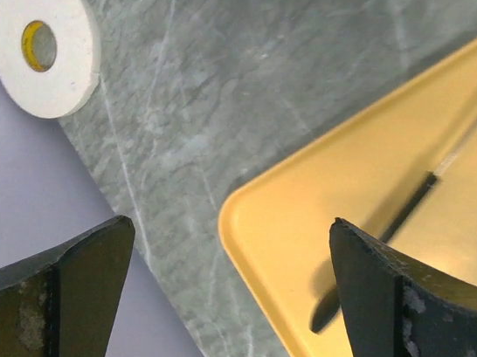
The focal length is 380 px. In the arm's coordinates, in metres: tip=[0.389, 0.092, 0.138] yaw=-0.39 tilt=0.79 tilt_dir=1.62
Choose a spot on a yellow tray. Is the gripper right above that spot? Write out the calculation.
Yellow tray: pixel (342, 179)
Spot straight below the gripper: (306, 175)
Offset right in the image ≈ 0.023 m
Offset up in the image ≈ -0.001 m
Image right, in the arm's axes = (cos(yaw), sin(yaw)) = (cos(-0.39), sin(-0.39)) = (0.925, -0.380)
Image up, in the arm's axes = (-sin(yaw), cos(yaw)) = (0.380, 0.925)
Move = offset right × image right + offset up × image up = 0.023 × (0.925, -0.380) + (-0.001) × (0.380, 0.925) = (0.021, -0.010) m
Goal = tip + move = (0.389, 0.092) + (0.021, -0.010) = (0.410, 0.082) m
Distance to move = √(0.021² + (-0.010)²) = 0.023 m
Lined up (within 0.02 m)? 0.023 ≥ 0.02, so no
